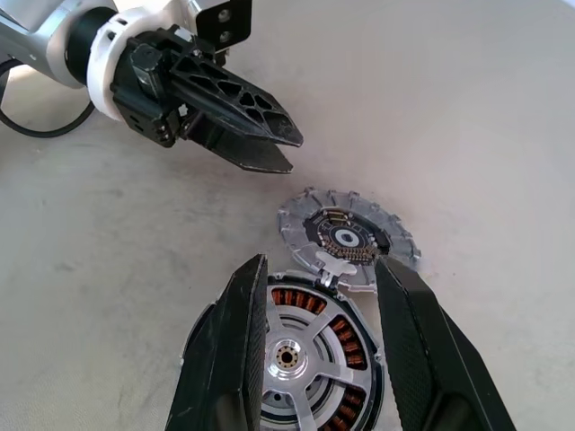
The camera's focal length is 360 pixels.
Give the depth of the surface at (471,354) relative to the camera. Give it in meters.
Maybe 0.067m.

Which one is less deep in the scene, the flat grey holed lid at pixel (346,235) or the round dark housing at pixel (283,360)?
The round dark housing is nearer.

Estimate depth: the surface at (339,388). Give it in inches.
I'd say 6.0in.

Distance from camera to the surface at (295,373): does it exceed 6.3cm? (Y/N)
Y.

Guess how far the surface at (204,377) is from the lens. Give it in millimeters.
Close to 61mm.

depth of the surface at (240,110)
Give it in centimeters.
It's roughly 17.7cm from the lens.

